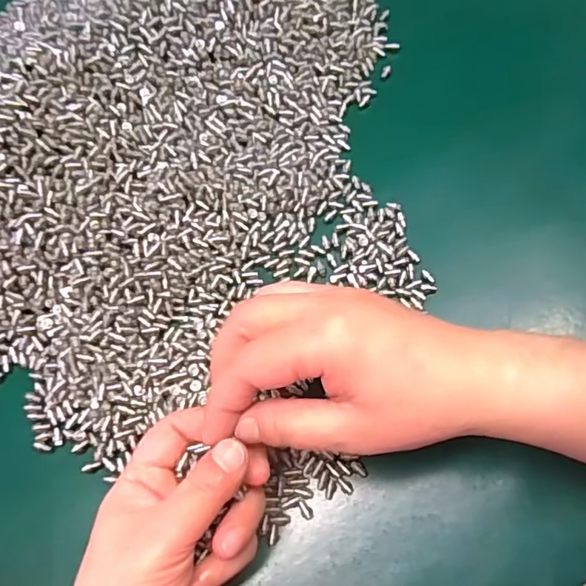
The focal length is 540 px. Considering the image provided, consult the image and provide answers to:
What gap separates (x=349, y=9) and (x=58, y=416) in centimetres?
34.1

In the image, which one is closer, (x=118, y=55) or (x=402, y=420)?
(x=402, y=420)

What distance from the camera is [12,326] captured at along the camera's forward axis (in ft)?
1.122

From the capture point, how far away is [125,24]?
1.296ft

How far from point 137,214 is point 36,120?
9.0 cm

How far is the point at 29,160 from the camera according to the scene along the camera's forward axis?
0.358m

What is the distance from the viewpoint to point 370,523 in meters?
0.273

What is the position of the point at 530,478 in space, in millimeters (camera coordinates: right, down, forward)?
(126, 98, 267)

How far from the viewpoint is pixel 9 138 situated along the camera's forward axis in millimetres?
357

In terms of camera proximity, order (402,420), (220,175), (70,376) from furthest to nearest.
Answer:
(220,175), (70,376), (402,420)

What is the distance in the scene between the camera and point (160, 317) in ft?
1.094

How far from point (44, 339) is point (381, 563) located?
23.0 centimetres

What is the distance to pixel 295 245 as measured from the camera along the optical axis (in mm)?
343

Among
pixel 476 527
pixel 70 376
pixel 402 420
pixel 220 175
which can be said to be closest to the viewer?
pixel 402 420

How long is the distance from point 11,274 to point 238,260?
0.132 metres

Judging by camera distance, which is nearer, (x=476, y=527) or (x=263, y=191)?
(x=476, y=527)

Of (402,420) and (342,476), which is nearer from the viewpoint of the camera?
(402,420)

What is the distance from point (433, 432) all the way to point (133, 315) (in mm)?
193

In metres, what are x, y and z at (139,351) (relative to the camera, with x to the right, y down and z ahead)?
(-0.086, 0.035, 0.321)

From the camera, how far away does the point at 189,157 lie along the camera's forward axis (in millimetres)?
373

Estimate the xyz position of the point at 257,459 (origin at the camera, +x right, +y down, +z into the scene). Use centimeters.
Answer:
(-1.5, 7.7, 24.7)

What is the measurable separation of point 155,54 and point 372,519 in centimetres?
33.0

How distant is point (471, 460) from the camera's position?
0.908ft
